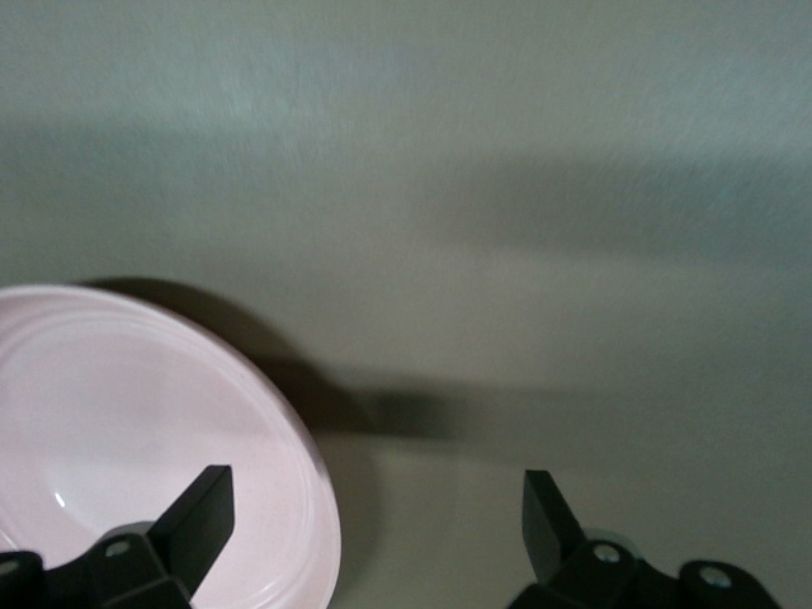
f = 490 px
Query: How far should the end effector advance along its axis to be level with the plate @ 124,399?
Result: 1.8 inches
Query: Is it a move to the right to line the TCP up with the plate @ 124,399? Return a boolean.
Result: false
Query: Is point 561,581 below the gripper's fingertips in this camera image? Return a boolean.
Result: true
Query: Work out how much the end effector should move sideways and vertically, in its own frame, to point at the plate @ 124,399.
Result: left by 4.4 inches and up by 0.8 inches
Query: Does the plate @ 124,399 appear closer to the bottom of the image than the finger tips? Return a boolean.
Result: false
